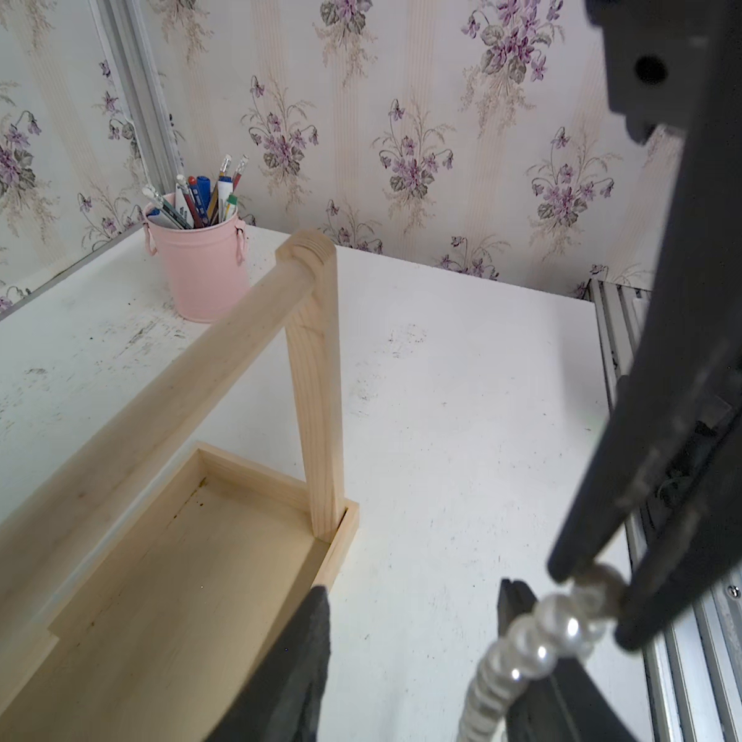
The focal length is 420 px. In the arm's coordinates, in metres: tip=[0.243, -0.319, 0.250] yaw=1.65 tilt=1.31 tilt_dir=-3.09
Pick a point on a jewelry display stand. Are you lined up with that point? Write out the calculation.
Jewelry display stand: pixel (193, 385)
Going straight down, the gripper lands: below the picture
Offset right in the picture ≈ -0.070 m
Offset up in the picture ≈ 0.054 m
Picture right, in the arm's axes = (cos(yaw), sin(yaw)) = (cos(1.65), sin(1.65)) = (-0.079, 0.997)
Picture up, in the arm's axes = (-sin(yaw), cos(yaw)) = (-0.997, -0.079)
Move = offset right × picture right + offset up × picture up = -0.070 × (-0.079, 0.997) + 0.054 × (-0.997, -0.079) = (-0.048, -0.074) m
New position = tip + move = (0.243, -0.319) + (-0.048, -0.074) = (0.195, -0.393) m
Distance to move = √((-0.048)² + (-0.074)²) = 0.088 m
Lined up (within 0.02 m)? 0.088 ≥ 0.02, so no
